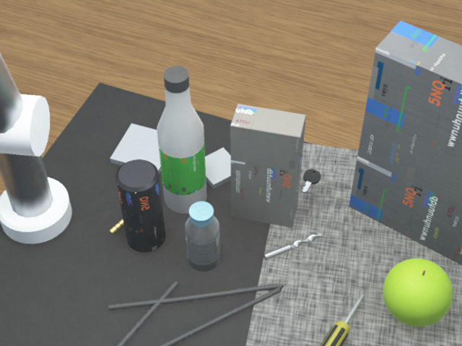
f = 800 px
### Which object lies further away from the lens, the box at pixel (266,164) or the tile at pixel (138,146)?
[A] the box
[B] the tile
[B]

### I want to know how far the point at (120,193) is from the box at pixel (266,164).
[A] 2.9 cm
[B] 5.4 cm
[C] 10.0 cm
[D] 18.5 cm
[D]

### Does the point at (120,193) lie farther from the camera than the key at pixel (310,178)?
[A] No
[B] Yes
[A]

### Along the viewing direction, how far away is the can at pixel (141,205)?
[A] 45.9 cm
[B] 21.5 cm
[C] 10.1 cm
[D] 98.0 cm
[D]

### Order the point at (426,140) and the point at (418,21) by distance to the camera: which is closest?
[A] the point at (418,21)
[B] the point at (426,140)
[B]

